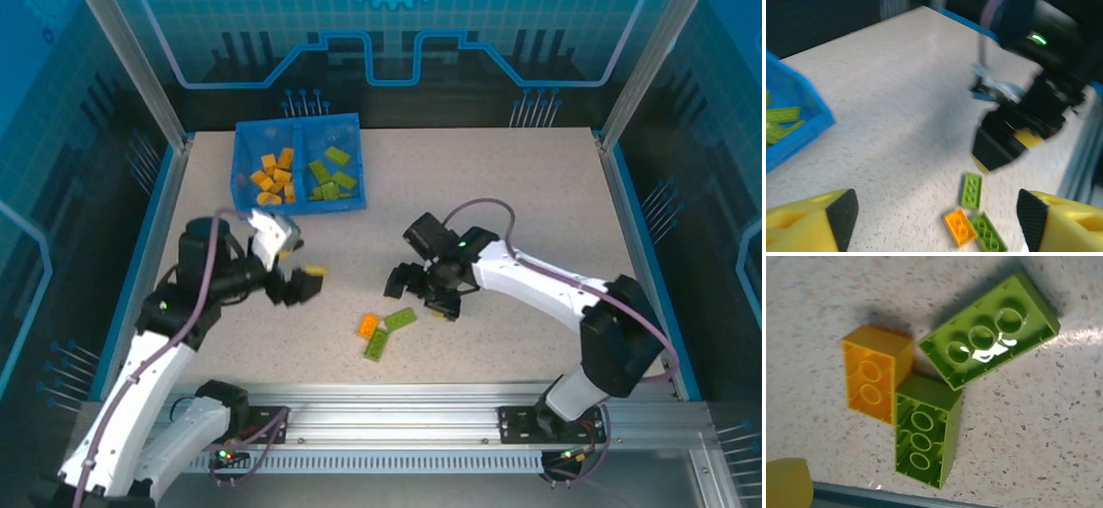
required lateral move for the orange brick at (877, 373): Left.
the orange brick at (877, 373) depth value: 19.1cm.
